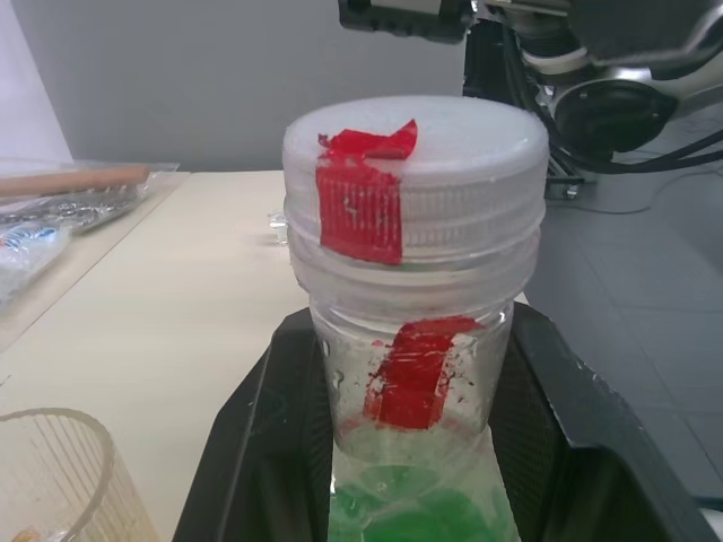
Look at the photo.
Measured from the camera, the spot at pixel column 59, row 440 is fifteen centimetres away.
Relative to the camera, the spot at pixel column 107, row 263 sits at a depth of forty-two centimetres.
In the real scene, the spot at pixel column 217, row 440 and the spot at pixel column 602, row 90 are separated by twenty-eight centimetres, point to point.
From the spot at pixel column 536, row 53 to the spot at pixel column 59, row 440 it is twenty-eight centimetres.
